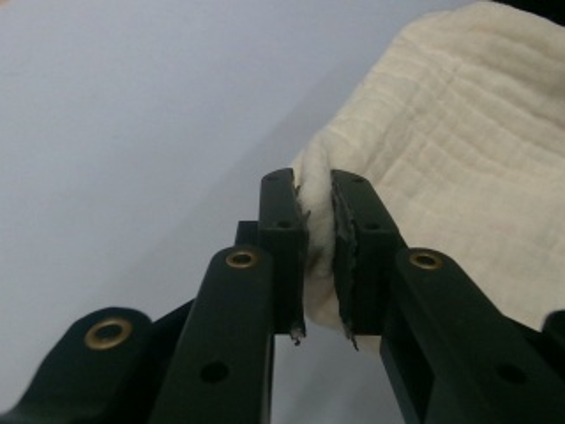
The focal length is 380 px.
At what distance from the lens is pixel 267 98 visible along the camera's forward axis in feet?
0.754

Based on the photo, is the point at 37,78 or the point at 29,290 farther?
the point at 37,78

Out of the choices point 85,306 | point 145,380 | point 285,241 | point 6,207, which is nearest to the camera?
point 145,380

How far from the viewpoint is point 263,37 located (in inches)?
10.14

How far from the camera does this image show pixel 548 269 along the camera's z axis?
0.419ft

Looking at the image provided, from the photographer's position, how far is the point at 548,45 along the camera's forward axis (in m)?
0.134

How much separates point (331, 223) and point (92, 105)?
0.605 ft

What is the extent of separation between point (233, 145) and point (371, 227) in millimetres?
141

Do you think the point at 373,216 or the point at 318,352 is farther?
the point at 318,352

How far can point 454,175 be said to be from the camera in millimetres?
145

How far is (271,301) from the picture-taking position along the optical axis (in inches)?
2.60

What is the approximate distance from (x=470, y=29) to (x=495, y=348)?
0.130 metres

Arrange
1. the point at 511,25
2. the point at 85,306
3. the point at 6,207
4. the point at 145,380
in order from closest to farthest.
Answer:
the point at 145,380, the point at 511,25, the point at 85,306, the point at 6,207

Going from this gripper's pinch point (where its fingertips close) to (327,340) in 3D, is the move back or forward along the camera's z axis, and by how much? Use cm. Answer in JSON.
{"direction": "forward", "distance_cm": 4.9}

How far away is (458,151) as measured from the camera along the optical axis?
0.147m

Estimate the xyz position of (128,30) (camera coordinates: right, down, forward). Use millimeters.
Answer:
(-104, -122, 256)

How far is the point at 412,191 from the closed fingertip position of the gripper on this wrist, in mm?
50

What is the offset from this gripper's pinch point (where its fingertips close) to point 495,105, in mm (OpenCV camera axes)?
(72, -48, 36)

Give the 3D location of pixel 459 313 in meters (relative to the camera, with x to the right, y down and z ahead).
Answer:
(0.028, 0.016, 0.061)

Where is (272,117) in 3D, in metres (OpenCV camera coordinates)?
(-0.005, -0.055, 0.222)

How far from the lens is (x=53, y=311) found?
0.534 ft

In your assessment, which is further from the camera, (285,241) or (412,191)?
(412,191)

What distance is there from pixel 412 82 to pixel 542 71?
0.156 feet

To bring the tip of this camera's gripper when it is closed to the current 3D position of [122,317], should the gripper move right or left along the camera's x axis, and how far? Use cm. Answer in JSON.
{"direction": "left", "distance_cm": 3.7}

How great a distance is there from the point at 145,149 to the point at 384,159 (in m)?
0.132

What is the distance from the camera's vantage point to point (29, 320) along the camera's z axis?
6.33 inches

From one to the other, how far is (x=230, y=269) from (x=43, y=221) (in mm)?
154
